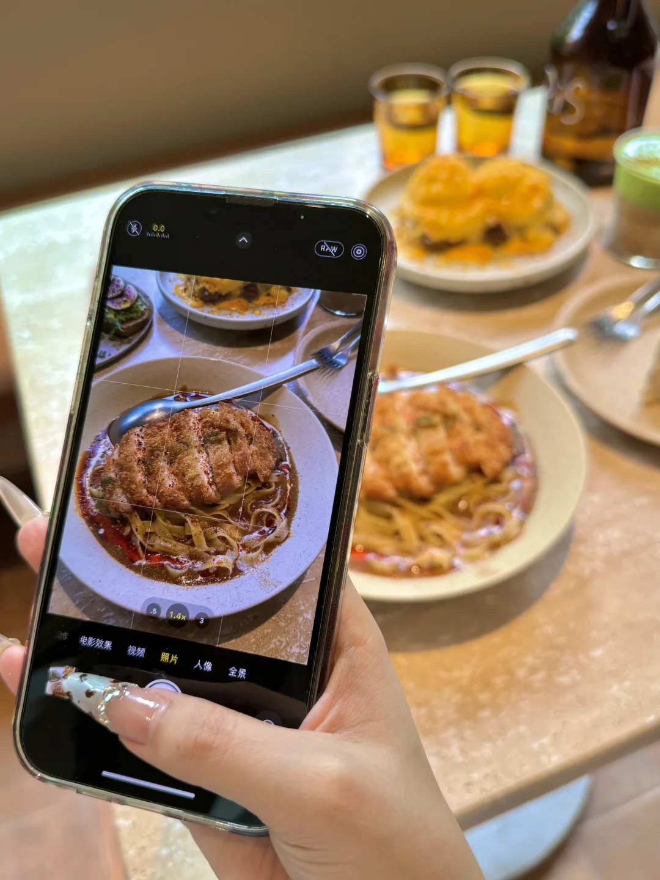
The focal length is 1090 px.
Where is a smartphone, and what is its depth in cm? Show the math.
Position in the image: (208, 478)
Opposite edges: (124, 799), (274, 196)
Apparent size = √((274 - 124)² + (799 - 196)²) = 621 px
Real size ≈ 15.6 cm
Depth = focal length · real size / apparent size = 1090 · 15.6 / 621 = 27.4 cm
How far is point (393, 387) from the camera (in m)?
0.381
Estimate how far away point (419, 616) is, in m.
0.335
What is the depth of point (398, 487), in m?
0.357
